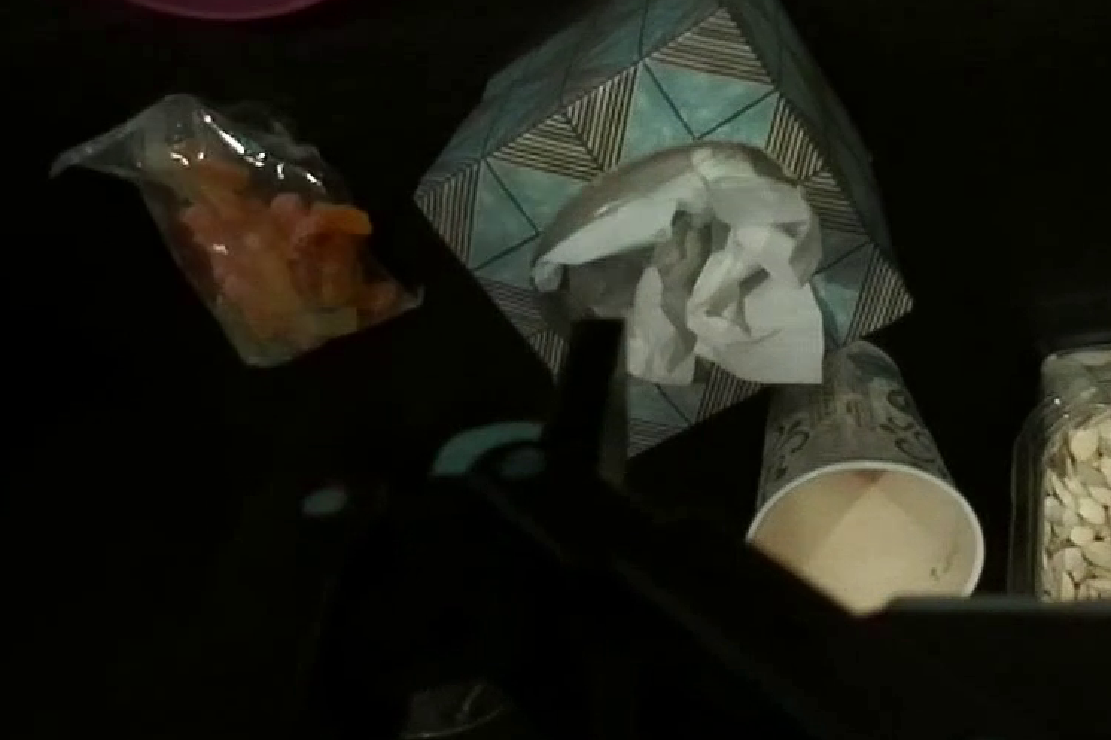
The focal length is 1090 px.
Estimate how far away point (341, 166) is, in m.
0.459
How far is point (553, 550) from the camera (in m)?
0.100
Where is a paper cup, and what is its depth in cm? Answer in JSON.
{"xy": [863, 515], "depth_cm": 47.6}
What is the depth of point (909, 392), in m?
0.504
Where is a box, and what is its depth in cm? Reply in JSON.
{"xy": [678, 69], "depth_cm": 30.4}
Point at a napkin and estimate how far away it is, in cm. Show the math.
Pixel: (691, 258)
Edge pixels: (535, 266), (818, 262)
Apparent size = sqrt((818 - 535)^2 + (266 - 262)^2) = 283 px
Physical size: about 8.2 cm
Distance = focal length * physical size / apparent size = 1090 * 8.2 / 283 = 31.6 cm
